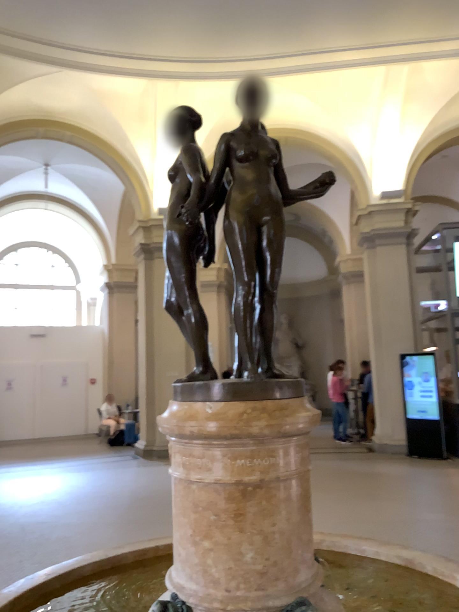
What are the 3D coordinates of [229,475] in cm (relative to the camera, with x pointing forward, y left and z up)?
(147, 0, -49)

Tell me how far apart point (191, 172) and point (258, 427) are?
0.86 meters

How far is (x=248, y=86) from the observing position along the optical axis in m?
1.68

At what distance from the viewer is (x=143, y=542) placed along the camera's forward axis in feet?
7.75

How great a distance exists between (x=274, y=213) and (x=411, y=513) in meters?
1.76

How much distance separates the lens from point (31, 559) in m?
2.13

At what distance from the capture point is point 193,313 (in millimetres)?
1691

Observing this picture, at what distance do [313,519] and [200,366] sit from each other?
4.32 feet

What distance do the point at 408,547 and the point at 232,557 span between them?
107 centimetres

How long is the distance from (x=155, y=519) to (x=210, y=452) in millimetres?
1474

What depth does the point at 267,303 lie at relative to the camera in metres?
1.64

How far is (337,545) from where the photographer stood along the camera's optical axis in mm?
2354

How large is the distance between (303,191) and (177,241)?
0.51m

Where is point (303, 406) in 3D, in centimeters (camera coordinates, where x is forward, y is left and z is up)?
(157, -22, -31)

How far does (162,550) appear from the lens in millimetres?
2420

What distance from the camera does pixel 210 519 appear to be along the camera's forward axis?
1.47 m

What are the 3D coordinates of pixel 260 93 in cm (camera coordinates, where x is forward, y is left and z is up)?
(168, -10, 69)

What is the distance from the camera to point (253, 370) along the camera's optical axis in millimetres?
1643
